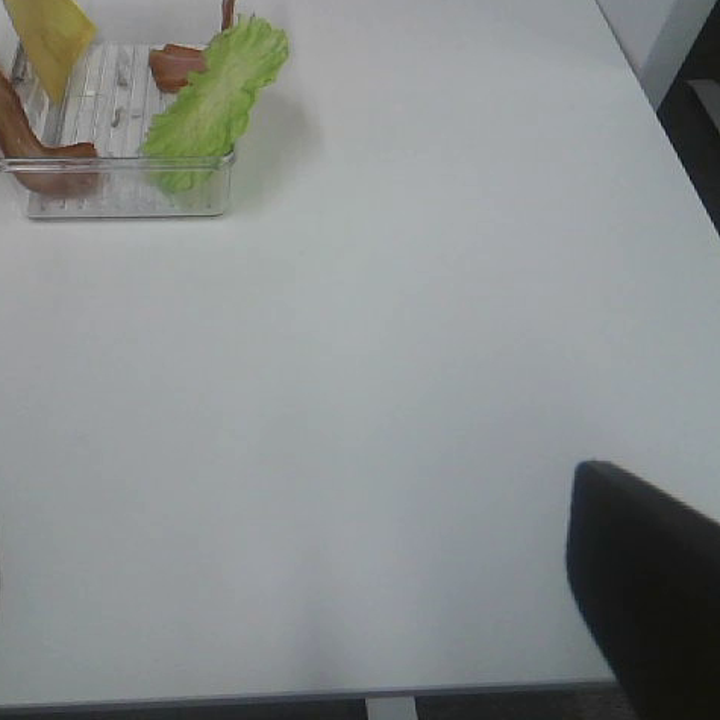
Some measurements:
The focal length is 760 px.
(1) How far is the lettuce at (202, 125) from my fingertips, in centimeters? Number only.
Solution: 35.2
